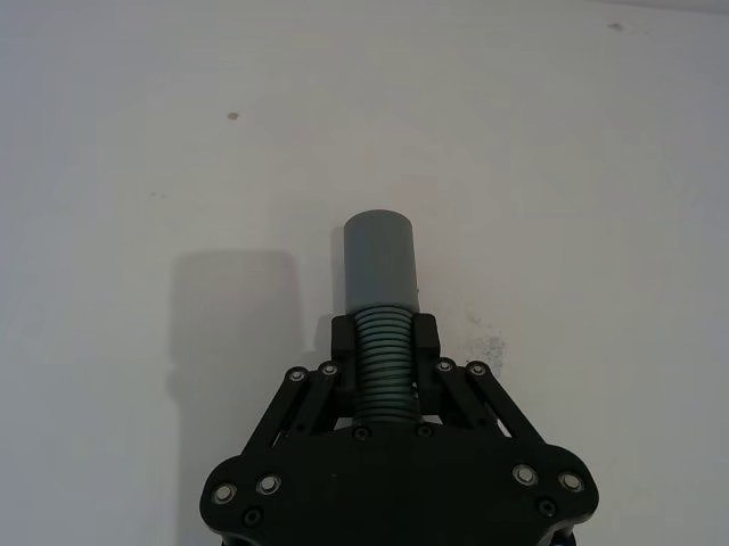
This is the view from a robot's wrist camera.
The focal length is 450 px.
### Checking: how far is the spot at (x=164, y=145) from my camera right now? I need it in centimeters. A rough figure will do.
The depth is 21 centimeters.

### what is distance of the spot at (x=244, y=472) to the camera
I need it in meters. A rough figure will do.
Close to 0.11 meters.

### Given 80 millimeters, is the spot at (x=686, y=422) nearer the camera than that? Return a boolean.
False

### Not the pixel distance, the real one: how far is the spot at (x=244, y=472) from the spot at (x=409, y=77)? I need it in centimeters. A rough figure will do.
I'd say 22 centimeters.

